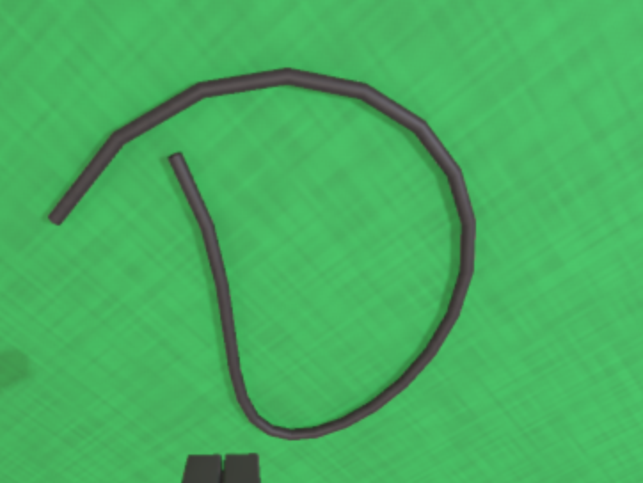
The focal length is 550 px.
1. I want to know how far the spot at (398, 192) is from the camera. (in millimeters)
about 180 mm
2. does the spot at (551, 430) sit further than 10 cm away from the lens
yes
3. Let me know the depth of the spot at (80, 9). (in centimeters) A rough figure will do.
about 15 cm
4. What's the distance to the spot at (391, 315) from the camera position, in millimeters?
about 200 mm
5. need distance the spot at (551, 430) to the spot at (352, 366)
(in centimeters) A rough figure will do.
about 9 cm
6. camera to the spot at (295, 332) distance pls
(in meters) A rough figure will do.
about 0.20 m
